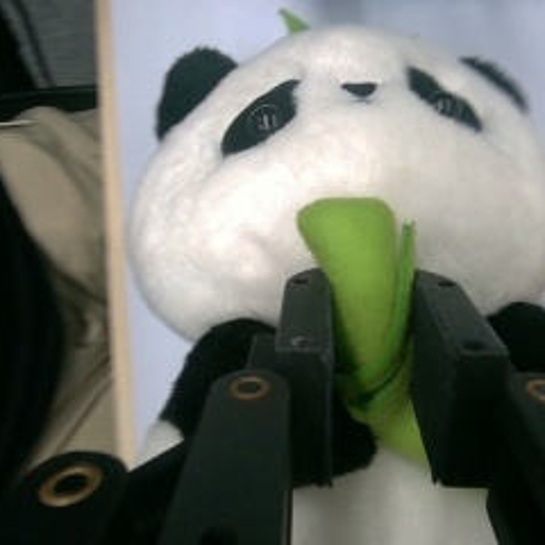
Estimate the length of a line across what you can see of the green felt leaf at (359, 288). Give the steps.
True size ~ 4.5 cm
Endpoints: (354, 199), (367, 426)
Apparent size = sqrt((367 - 354)**2 + (426 - 199)**2) = 227 px
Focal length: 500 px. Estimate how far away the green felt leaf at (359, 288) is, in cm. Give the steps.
Depth = focal length * true size / apparent size = 500 * 4.5 / 227 = 9.9 cm
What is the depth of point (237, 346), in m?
0.101
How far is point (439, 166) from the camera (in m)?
0.125
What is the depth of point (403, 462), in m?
0.095
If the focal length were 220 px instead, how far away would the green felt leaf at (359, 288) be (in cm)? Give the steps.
Depth = focal length * true size / apparent size = 220 * 4.5 / 227 = 4.4 cm
